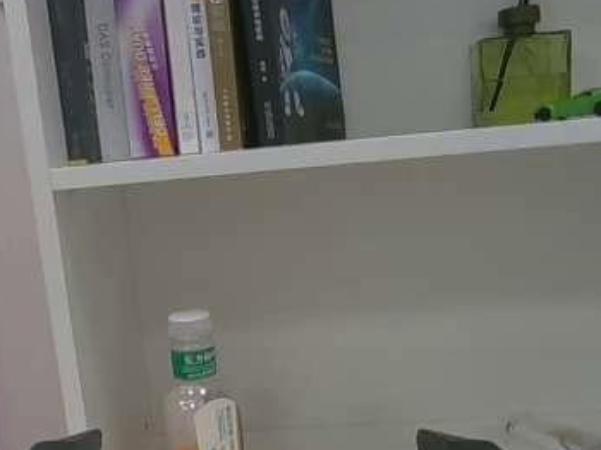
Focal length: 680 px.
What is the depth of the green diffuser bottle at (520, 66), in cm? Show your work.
Physical span ≈ 9.6 cm
Edges: (473, 66), (570, 66)
Apparent span = 570 - 473 = 97 px
Depth = focal length × physical span / apparent span = 680 × 9.6 / 97 = 67.3 cm
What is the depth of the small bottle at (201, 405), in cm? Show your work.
Physical span ≈ 6.6 cm
Edges: (165, 410), (235, 402)
Apparent span = √((235 - 165)² + (410 - 402)²) = 70 px
Depth = focal length × physical span / apparent span = 680 × 6.6 / 70 = 64.1 cm
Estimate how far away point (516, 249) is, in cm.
77.0
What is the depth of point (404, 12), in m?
0.726
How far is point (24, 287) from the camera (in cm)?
84.3
